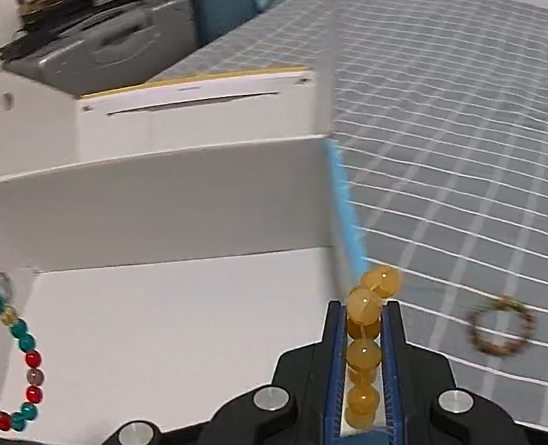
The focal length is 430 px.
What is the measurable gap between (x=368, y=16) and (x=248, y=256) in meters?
0.833

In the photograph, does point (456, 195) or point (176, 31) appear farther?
point (176, 31)

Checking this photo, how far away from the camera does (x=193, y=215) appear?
382mm

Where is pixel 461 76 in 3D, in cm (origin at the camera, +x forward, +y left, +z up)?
(72.8, -34.5, 27.9)

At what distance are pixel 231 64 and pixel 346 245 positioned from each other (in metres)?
0.720

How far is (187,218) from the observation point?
1.261 ft

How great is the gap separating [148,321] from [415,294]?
9.27 inches

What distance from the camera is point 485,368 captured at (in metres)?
0.289

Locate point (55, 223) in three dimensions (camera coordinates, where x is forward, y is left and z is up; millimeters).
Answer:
(385, 215, -3)

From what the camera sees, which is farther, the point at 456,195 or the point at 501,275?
the point at 456,195

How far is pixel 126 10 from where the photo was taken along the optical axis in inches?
34.86

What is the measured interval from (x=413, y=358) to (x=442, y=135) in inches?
21.66

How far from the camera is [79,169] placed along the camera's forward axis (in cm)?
34.9

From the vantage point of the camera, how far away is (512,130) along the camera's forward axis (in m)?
0.568

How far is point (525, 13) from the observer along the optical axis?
89.1 centimetres

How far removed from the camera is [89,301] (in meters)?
0.393

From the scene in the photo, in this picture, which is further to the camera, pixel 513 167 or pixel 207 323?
pixel 513 167

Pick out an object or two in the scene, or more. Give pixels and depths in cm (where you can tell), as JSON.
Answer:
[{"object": "box floor", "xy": [160, 329], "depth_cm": 36.2}, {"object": "grey checked bed", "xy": [532, 118], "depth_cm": 58.8}, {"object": "yellow bead bracelet", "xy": [365, 350]}]
